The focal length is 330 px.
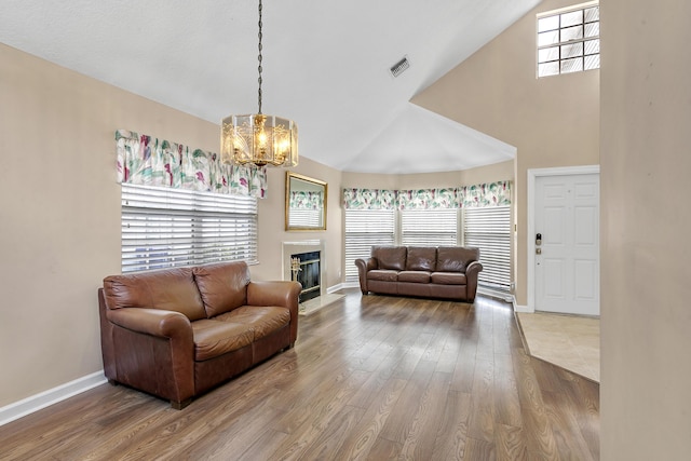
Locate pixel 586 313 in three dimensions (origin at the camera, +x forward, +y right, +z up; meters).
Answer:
(4.63, 3.37, -1.16)

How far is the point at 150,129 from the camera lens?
3102 millimetres

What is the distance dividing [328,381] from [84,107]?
2.95m

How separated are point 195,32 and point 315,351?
3.07m

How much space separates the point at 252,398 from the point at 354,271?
469 cm

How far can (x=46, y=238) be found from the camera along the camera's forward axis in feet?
7.92

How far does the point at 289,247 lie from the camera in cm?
511

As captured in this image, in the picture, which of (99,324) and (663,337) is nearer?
(663,337)

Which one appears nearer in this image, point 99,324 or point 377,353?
point 99,324

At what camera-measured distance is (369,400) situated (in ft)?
8.02

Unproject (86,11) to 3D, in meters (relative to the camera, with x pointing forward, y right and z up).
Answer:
(2.21, -1.73, 1.46)

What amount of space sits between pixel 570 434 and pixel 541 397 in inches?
17.6

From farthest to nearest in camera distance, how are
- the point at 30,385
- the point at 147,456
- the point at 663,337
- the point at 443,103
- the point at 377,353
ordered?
1. the point at 443,103
2. the point at 377,353
3. the point at 30,385
4. the point at 147,456
5. the point at 663,337

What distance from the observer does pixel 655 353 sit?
830 mm

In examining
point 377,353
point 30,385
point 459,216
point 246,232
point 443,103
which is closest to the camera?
point 30,385

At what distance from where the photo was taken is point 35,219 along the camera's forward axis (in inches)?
92.7

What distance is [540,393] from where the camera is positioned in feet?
8.27

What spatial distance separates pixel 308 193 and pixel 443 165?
2.91 meters

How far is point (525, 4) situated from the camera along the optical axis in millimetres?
4523

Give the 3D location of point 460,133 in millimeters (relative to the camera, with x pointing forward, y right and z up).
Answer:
(5758, 1997, 1688)

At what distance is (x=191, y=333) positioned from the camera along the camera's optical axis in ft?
7.82

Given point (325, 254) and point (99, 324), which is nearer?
point (99, 324)

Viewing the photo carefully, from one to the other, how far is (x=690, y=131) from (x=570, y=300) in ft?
16.0
